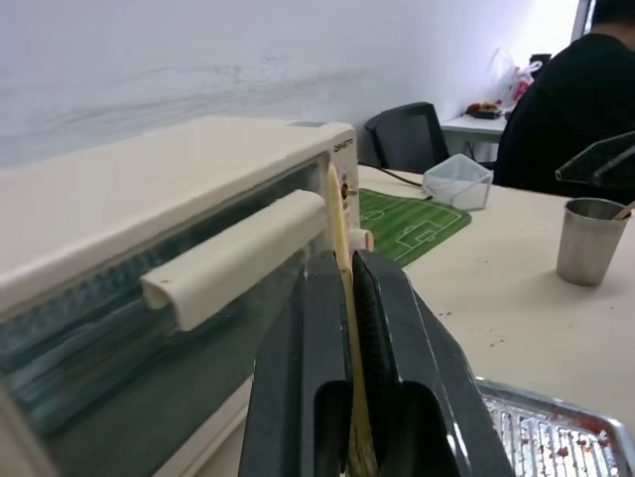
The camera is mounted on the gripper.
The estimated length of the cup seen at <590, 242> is 4 inches.
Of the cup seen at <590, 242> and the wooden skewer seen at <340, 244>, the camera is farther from the cup.
